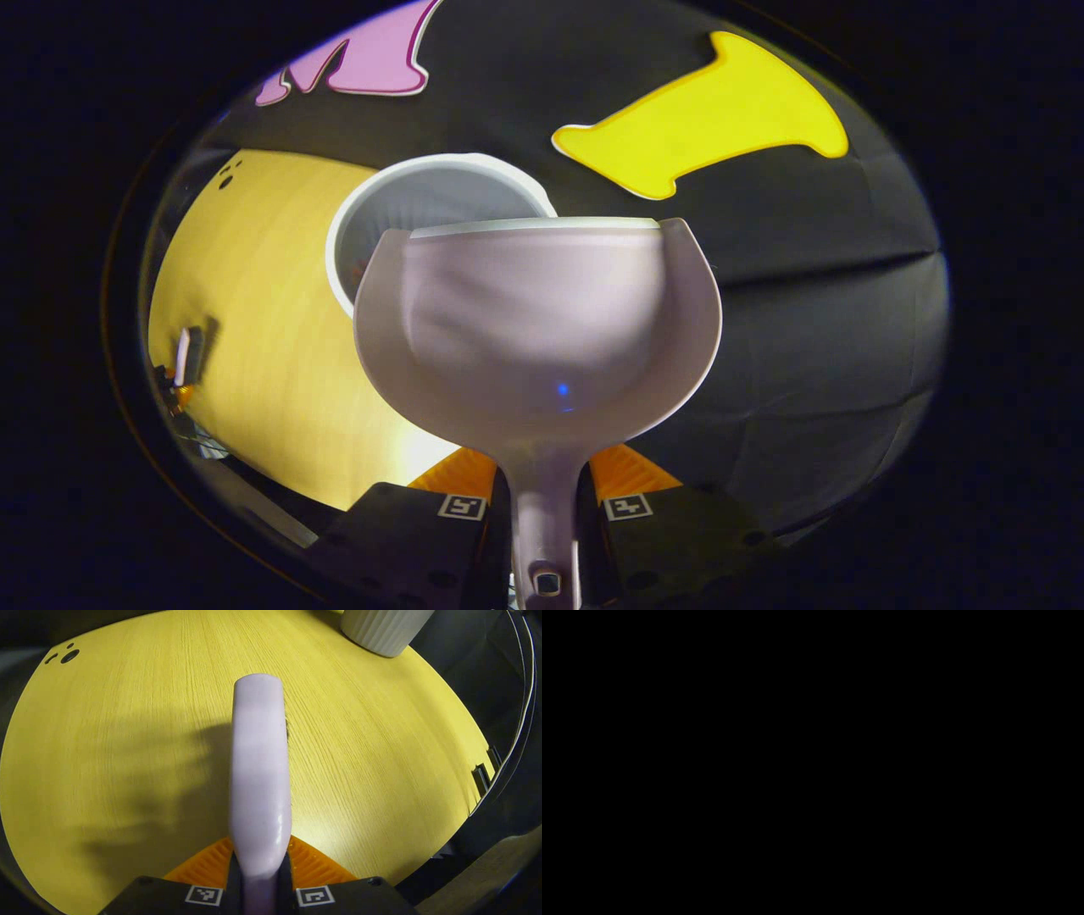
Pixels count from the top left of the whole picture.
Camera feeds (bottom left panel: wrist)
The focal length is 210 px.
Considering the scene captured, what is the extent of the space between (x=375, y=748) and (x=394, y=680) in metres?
0.18

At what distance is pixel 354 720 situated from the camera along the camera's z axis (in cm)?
23.9

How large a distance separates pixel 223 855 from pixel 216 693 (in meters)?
0.19

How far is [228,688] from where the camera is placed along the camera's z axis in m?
0.23

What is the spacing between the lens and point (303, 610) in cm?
34.2

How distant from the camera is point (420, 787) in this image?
222 mm

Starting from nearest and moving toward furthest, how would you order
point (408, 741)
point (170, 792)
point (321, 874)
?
point (321, 874) → point (170, 792) → point (408, 741)

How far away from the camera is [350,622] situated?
29.5 centimetres

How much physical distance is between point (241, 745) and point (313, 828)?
0.12 meters

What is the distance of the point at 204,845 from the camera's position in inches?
6.52

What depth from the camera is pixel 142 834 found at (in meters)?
0.16

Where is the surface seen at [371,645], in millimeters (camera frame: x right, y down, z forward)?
(197, -244, 301)

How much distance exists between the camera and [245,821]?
10.5 cm

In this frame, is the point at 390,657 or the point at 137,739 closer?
the point at 137,739

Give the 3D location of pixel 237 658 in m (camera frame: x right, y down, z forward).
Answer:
(-0.045, -0.160, 0.246)

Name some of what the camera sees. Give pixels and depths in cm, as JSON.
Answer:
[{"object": "yellow wooden tabletop", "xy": [115, 750], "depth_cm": 17.9}, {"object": "pale lilac plastic broom handle", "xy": [259, 764], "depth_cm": 11.3}]

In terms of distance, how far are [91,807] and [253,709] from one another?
0.20m

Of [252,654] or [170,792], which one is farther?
[252,654]
